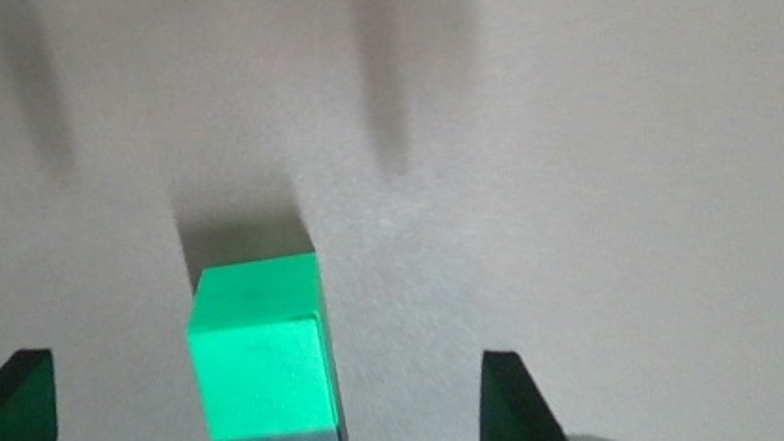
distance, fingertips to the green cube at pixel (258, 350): 1.3 cm
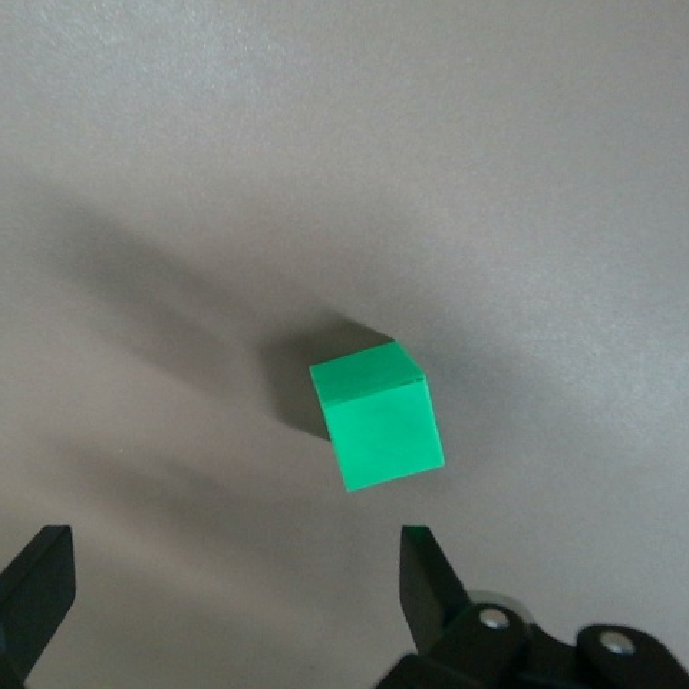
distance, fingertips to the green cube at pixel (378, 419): 5.9 cm
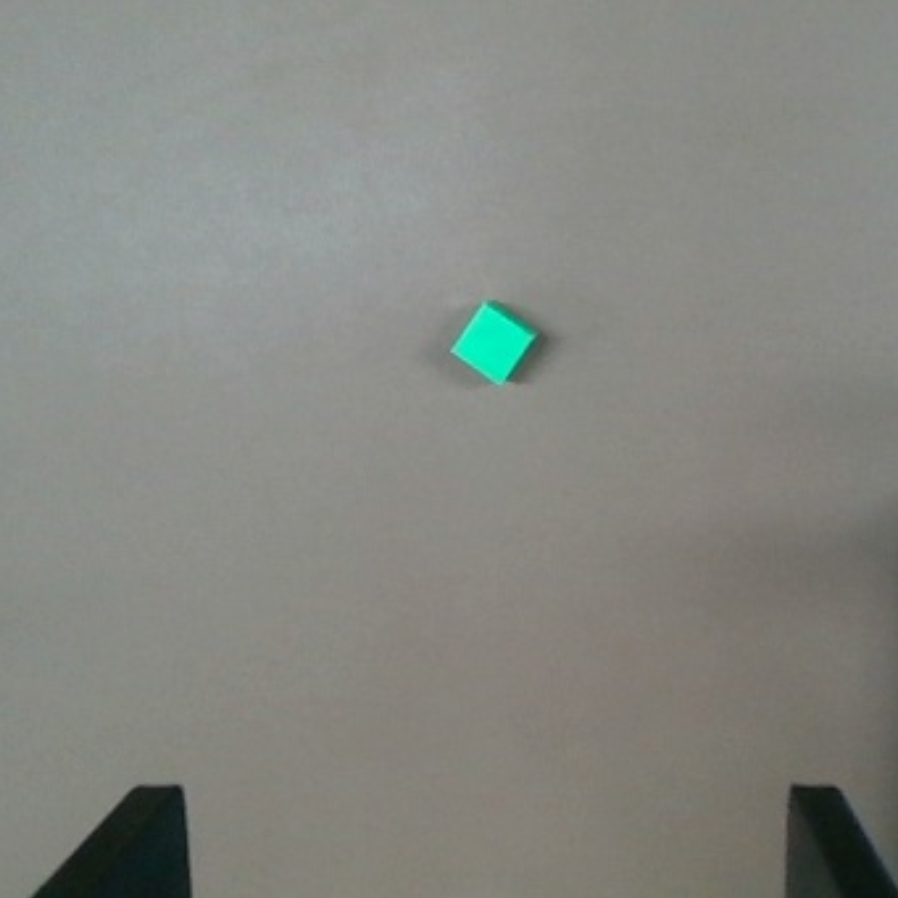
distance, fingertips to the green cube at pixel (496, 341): 42.5 cm
